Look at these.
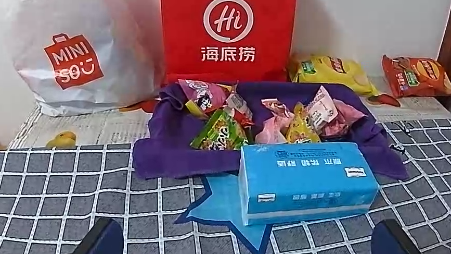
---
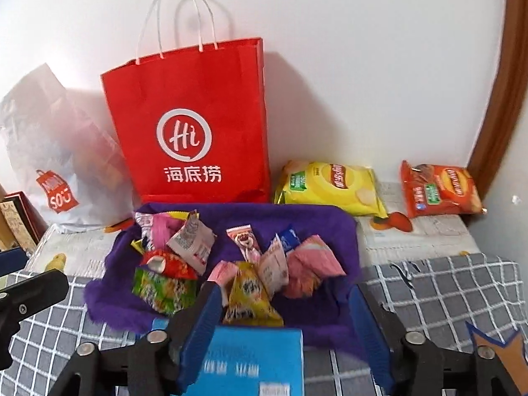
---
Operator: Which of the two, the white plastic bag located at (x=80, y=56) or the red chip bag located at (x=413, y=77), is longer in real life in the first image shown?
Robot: the white plastic bag
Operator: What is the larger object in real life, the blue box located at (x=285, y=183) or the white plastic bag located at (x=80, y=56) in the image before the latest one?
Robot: the white plastic bag
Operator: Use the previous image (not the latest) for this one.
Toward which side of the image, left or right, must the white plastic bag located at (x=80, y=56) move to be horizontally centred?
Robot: right
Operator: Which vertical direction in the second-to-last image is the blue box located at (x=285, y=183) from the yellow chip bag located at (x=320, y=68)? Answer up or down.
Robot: down
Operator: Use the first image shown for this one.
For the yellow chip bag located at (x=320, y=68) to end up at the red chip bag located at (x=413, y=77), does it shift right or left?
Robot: right
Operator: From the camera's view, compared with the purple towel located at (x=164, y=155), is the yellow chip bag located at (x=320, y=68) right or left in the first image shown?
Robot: right
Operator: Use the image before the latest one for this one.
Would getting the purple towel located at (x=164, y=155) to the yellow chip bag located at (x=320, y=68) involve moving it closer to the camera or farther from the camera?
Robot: farther
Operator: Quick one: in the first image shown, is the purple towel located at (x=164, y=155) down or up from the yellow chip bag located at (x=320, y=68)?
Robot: down
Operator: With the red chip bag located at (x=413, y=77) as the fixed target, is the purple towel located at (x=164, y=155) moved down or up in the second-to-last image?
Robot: up
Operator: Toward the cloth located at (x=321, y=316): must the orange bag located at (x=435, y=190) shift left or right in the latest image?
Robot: left
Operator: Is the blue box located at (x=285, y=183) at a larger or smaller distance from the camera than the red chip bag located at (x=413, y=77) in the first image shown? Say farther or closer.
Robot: closer
